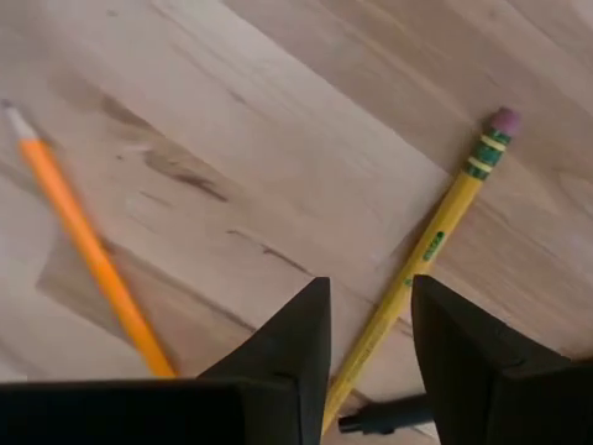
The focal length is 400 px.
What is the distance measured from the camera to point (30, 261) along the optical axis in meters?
0.166

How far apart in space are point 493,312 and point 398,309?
0.106 ft

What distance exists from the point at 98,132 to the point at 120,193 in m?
0.021

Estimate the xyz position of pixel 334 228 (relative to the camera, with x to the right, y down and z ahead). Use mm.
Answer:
(13, 2, 132)

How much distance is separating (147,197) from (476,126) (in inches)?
4.34

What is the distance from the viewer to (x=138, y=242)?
0.496ft

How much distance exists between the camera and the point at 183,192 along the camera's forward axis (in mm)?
140

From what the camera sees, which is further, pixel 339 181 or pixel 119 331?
pixel 119 331

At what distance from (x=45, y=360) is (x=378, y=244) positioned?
6.19 inches

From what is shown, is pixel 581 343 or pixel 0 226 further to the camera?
pixel 0 226

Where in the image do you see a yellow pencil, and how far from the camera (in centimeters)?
(435, 235), 12.2 centimeters

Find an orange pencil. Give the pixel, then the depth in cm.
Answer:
[90,247], 15.3 cm

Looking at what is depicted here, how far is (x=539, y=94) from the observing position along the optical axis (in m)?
0.105

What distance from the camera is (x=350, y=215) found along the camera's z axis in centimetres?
12.9

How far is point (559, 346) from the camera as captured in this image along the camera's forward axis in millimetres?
129

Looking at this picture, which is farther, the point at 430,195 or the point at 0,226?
the point at 0,226

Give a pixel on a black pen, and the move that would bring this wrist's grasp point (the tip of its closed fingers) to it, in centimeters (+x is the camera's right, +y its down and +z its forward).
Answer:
(379, 419), offset (1.2, 5.8, 4.4)

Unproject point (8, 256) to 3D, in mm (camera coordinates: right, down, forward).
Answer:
(-114, 13, 167)

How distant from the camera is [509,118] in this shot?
0.352 feet

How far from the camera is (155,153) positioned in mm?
137
